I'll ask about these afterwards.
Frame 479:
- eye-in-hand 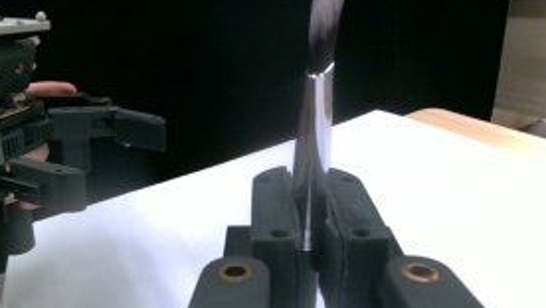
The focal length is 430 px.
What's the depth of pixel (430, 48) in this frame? 1210 mm
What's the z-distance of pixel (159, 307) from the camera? 317 mm
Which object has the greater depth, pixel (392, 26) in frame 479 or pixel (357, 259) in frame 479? Pixel (392, 26) in frame 479
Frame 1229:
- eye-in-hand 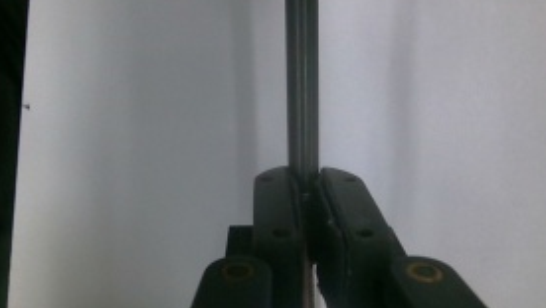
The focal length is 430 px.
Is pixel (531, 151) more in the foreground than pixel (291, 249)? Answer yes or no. No
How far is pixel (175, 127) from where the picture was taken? 163 mm
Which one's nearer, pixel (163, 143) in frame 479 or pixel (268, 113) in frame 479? Pixel (163, 143) in frame 479
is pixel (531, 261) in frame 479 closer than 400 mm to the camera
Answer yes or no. Yes
